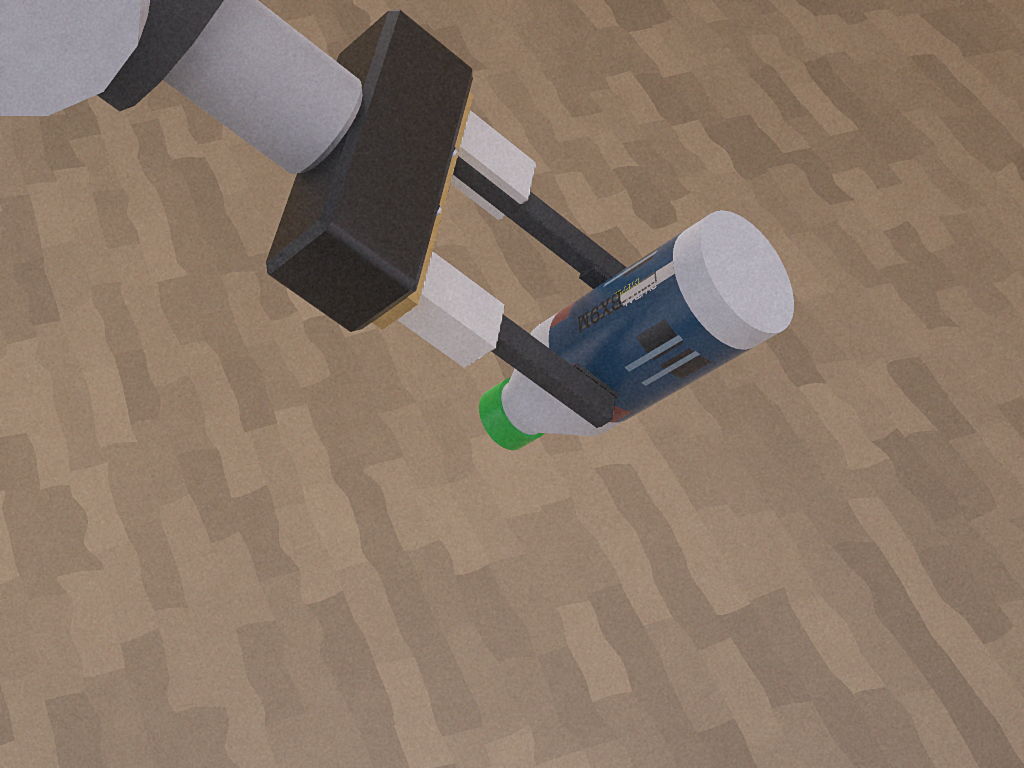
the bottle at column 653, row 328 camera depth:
0.69 meters
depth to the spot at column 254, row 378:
2.41 meters
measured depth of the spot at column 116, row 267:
2.58 meters
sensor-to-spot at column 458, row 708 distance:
2.01 meters
